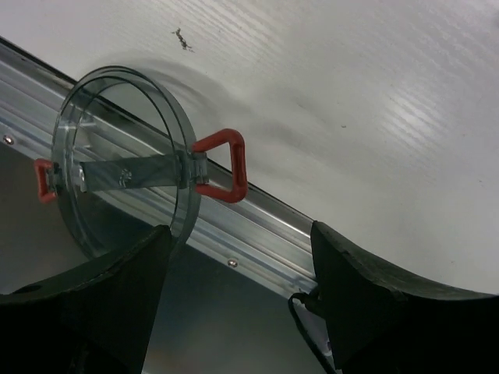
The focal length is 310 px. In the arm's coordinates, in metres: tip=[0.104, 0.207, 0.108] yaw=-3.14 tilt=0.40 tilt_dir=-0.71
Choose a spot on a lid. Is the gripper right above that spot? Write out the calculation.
Lid: pixel (99, 124)
Going straight down, the gripper lands at: (281, 147)
Error right in the image ≈ -0.148 m
Error up in the image ≈ 0.004 m
Image right, in the arm's axes = (cos(yaw), sin(yaw)) = (cos(-3.14), sin(-3.14)) = (-1.000, -0.002)
Image up, in the arm's axes = (-sin(yaw), cos(yaw)) = (0.002, -1.000)
Move = error right · image right + error up · image up = -0.148 · (-1.000, -0.002) + 0.004 · (0.002, -1.000) = (0.148, -0.004) m
Goal = tip + move = (0.104, 0.207) + (0.148, -0.004) = (0.252, 0.203) m
Distance to move = √(0.148² + (-0.004)²) = 0.148 m
Lined up (within 0.02 m)? 0.148 ≥ 0.02, so no
